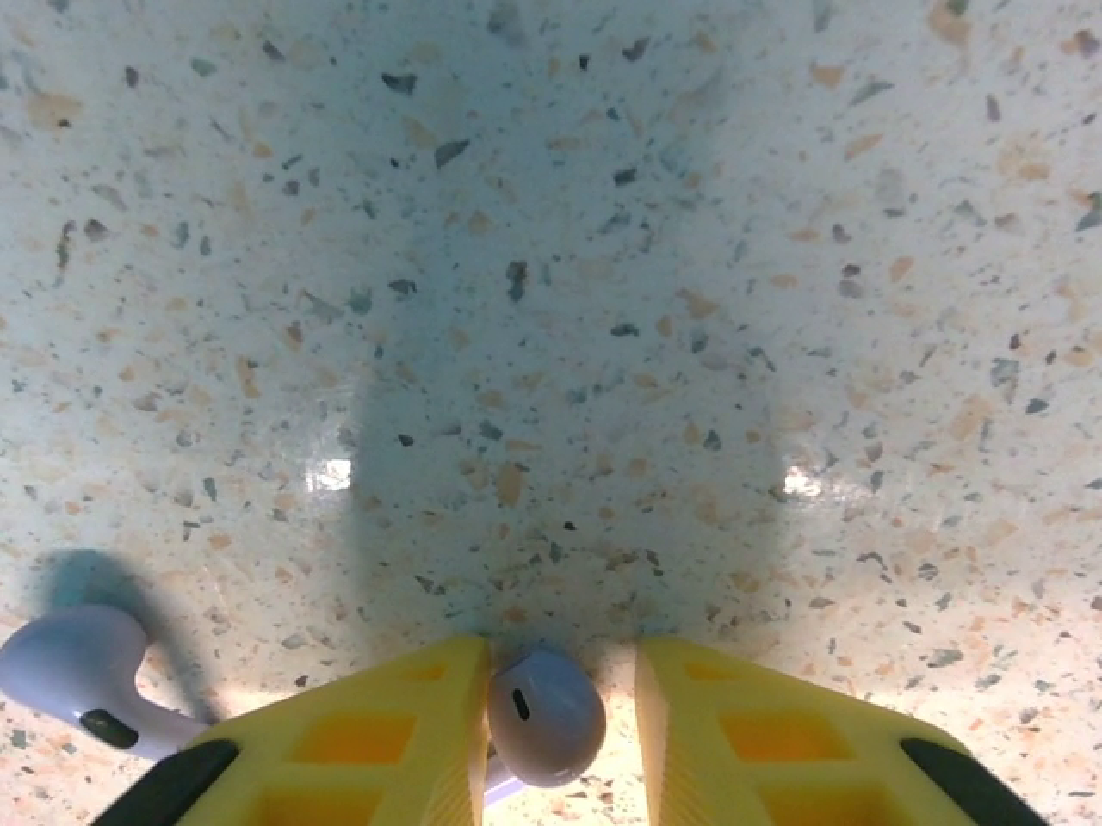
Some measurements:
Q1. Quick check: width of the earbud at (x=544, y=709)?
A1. 0.015 m.

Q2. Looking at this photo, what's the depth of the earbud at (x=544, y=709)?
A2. 0.084 m.

